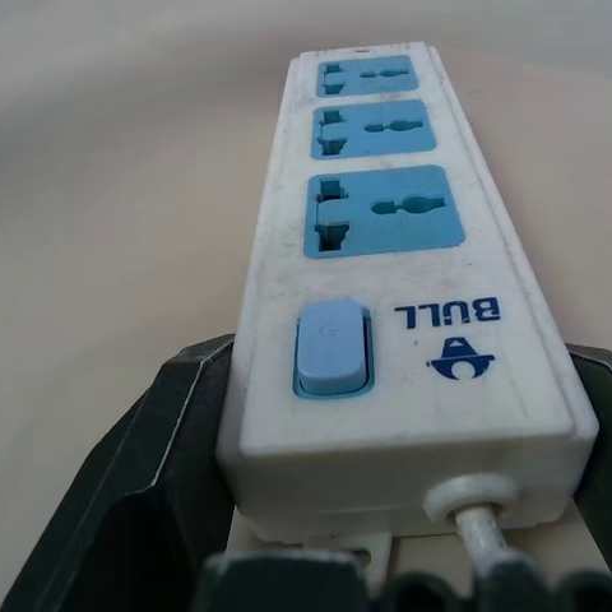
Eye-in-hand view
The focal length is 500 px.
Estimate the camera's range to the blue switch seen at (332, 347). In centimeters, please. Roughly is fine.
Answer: Approx. 8cm
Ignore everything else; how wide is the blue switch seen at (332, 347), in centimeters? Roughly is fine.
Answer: Approx. 1cm
